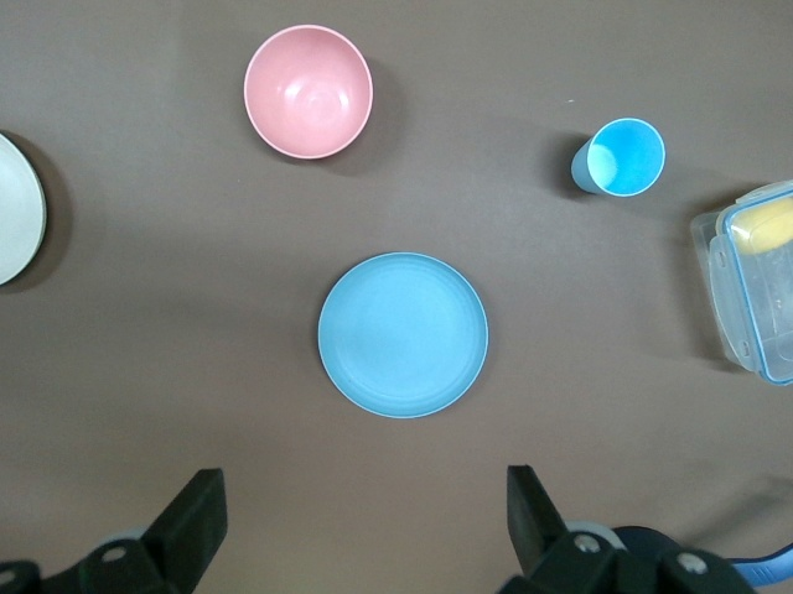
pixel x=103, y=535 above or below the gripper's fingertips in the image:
below
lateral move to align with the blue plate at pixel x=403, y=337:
right: 0.02 m
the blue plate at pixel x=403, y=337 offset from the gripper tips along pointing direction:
0.42 m
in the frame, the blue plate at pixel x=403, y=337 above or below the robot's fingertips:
above
